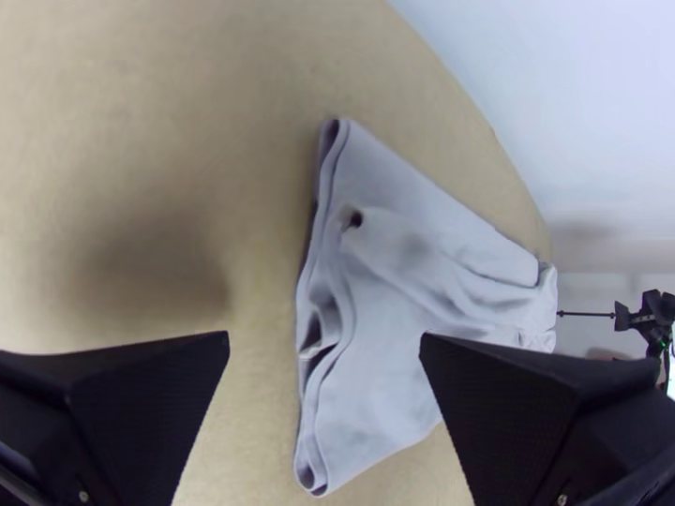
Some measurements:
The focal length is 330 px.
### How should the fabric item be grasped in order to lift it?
Gently pinch a raised fold or edge.

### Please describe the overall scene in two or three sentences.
A pale grey, folded or bunched fabric garment lies on a tan surface with a curved edge. Two dark gripper fingers extend into the view from the bottom corners. Beyond the surface there is a whitish background, with a black piece of equipment visible at the right edge.

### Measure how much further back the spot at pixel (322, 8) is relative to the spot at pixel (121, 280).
7.0 centimeters

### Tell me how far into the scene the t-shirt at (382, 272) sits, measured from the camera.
19.2 centimeters

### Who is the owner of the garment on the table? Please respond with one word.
Unknown.

